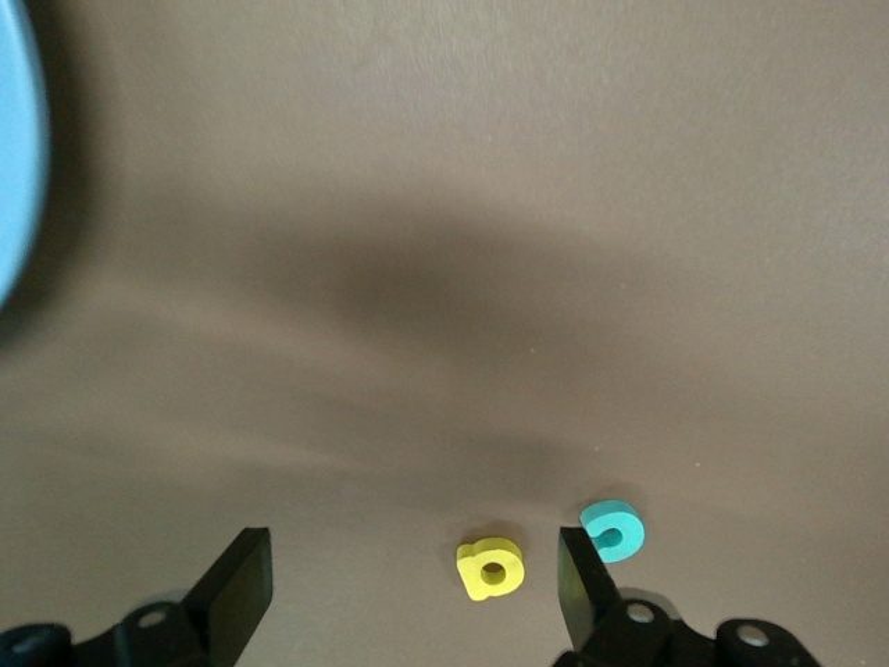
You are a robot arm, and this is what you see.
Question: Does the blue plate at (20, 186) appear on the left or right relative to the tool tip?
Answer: left

